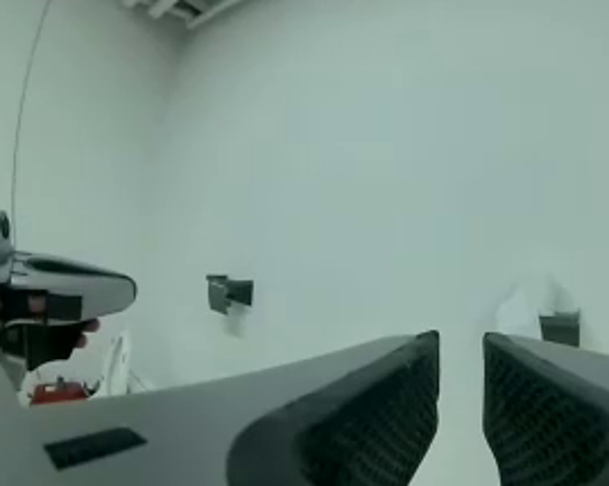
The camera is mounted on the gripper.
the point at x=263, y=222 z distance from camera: 5 feet
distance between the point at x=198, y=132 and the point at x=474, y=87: 5 feet
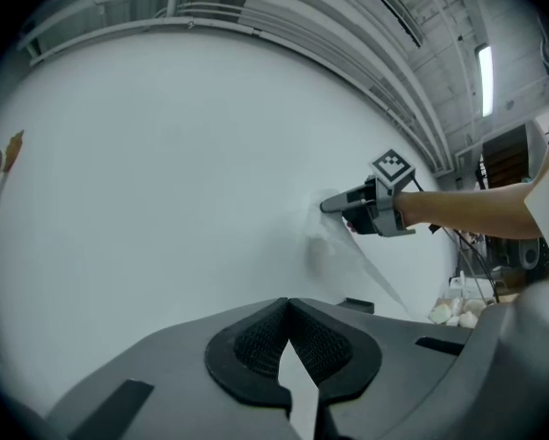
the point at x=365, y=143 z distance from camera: 2 feet
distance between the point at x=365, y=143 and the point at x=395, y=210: 2 feet
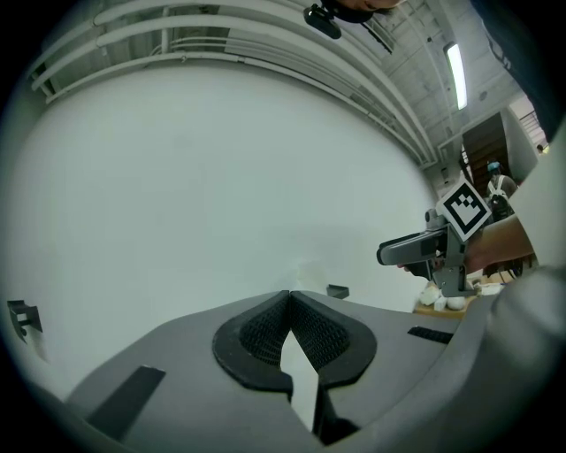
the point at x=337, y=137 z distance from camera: 2 feet
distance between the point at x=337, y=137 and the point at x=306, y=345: 3 feet
